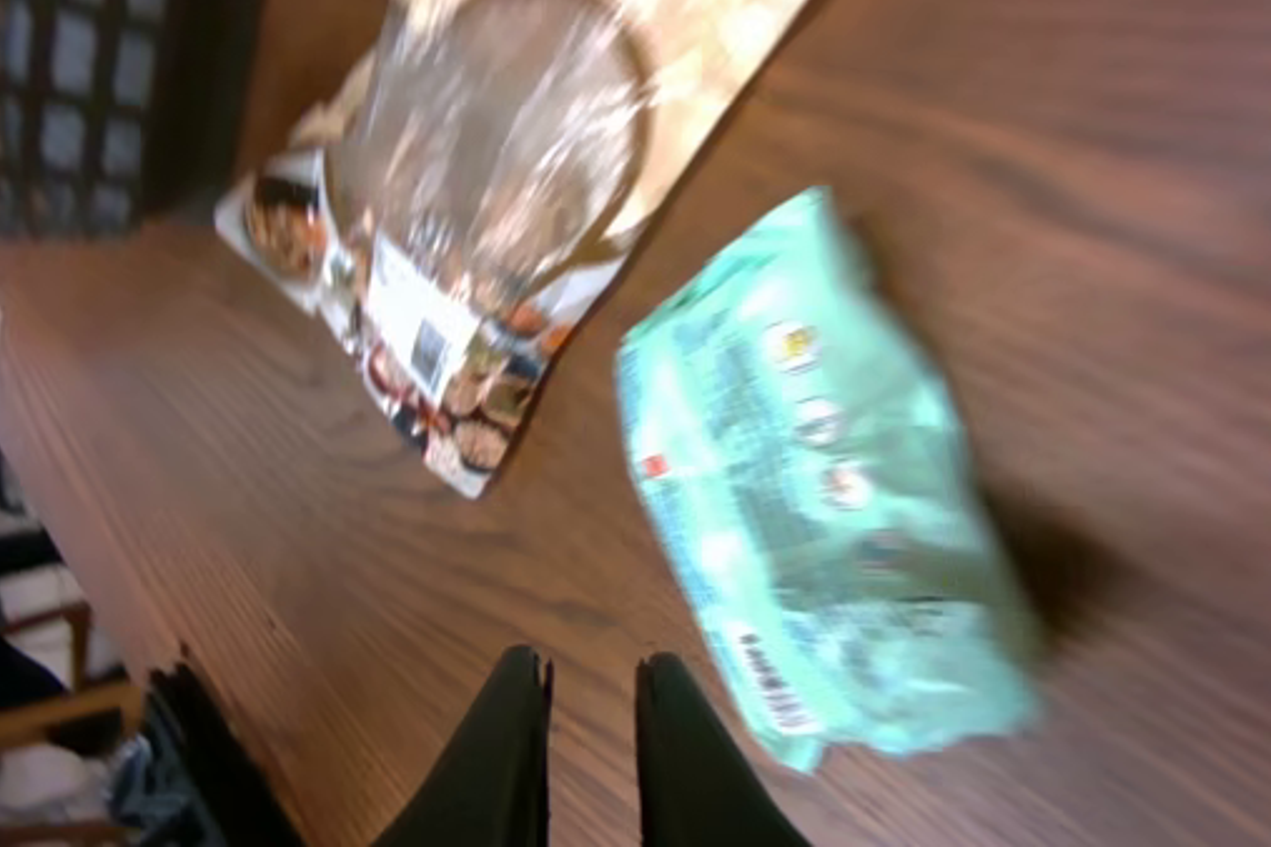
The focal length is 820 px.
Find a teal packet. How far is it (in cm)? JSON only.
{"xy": [790, 424], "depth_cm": 17.4}
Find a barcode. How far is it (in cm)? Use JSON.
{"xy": [790, 717], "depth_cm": 17.6}
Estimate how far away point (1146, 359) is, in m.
0.16
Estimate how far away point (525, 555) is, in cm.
27.3
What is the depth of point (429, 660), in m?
0.31
